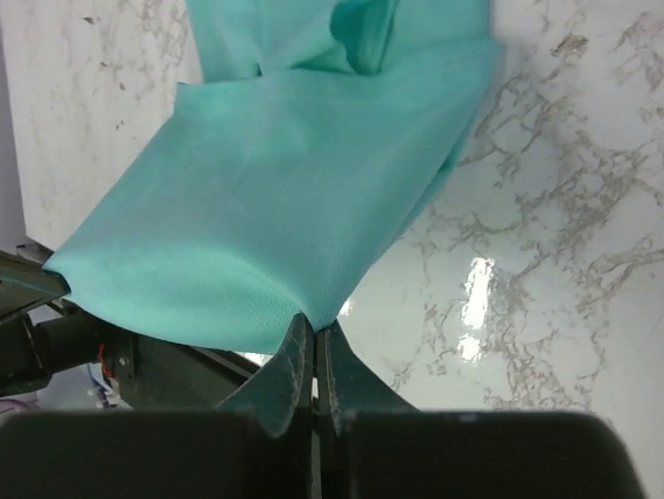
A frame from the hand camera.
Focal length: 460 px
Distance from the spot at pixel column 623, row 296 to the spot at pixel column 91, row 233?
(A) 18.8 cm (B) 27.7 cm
B
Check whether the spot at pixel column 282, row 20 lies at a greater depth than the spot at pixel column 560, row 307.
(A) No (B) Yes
B
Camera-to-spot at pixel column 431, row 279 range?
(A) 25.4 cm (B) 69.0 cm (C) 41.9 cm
A
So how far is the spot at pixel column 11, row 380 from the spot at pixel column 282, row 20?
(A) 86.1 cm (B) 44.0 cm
B
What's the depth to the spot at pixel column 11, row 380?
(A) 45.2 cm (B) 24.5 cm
A
